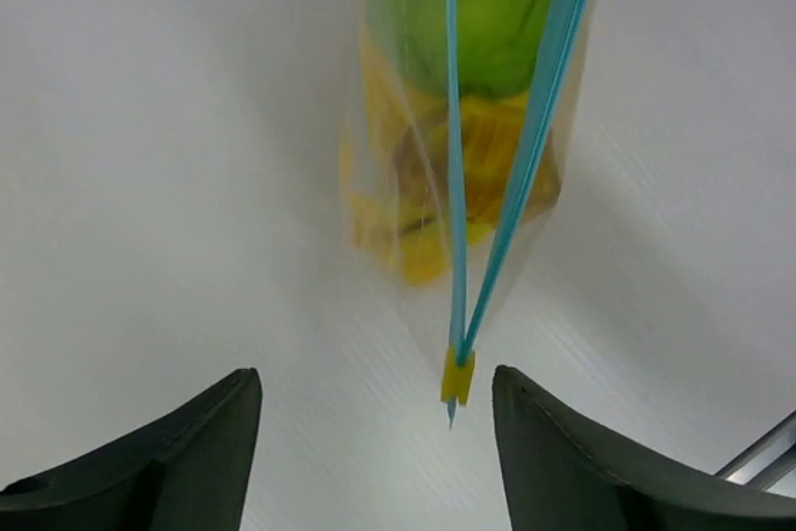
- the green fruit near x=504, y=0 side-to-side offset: Right: 6.9 cm
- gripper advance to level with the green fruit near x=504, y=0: 24.2 cm
